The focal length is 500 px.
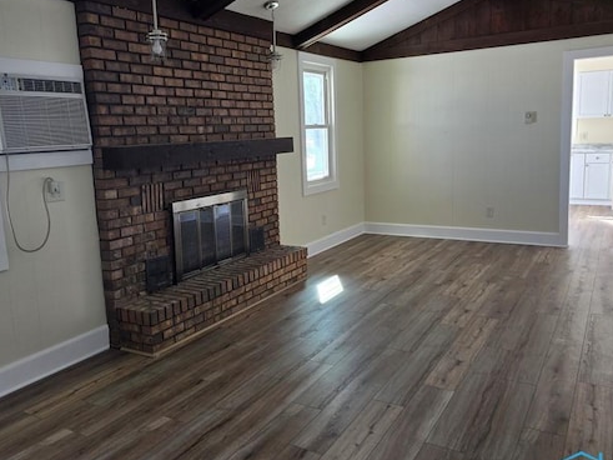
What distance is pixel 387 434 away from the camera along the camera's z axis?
7.56ft

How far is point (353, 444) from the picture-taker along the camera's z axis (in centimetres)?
223

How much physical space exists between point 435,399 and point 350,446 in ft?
1.94

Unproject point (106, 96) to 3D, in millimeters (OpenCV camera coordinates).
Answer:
(-1254, -834, 3088)

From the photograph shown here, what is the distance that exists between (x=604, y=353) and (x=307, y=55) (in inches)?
151

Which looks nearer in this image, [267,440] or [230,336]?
[267,440]

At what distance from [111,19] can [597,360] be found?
3.54 metres

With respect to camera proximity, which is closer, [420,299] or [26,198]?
[26,198]

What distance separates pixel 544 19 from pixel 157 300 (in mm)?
4811

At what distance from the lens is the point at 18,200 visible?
2751mm

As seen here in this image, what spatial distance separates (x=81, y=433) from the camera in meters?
2.36

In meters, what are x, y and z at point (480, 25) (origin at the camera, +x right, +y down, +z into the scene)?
(1.93, -2.28, 5.60)

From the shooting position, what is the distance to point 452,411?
2.47m

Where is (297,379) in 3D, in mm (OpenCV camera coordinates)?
(-51, 826, 2826)

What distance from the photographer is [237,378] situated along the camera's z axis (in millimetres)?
2852

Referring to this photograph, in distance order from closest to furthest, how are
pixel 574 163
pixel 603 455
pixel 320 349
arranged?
1. pixel 603 455
2. pixel 320 349
3. pixel 574 163

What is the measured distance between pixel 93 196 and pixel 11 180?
52cm

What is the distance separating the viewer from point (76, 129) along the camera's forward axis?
117 inches

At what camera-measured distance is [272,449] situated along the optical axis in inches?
87.0

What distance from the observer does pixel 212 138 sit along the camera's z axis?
4.01m

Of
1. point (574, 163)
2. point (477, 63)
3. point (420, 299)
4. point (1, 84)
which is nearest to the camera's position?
point (1, 84)

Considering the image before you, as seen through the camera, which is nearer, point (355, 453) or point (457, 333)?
point (355, 453)

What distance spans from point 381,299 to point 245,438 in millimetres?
2029
